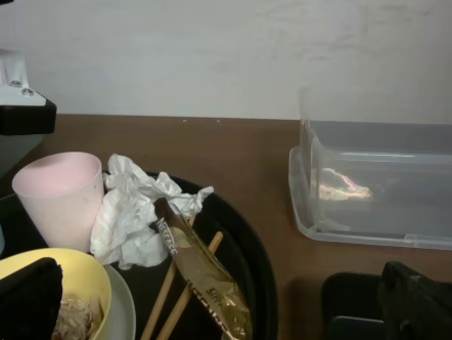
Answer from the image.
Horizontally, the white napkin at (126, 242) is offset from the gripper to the left.
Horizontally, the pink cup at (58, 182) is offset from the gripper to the left.
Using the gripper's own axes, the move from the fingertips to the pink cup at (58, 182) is 162 millimetres to the left, 94 millimetres down and 219 millimetres forward.
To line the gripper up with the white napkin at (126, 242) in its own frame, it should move 87 millimetres to the left and 133 millimetres down.
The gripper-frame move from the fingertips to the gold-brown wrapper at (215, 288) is 3 millimetres to the left, 134 millimetres down and 123 millimetres forward.
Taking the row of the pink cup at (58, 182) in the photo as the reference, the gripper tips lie below it.
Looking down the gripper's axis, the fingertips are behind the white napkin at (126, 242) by 177 millimetres.
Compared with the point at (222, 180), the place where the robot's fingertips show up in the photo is lower.
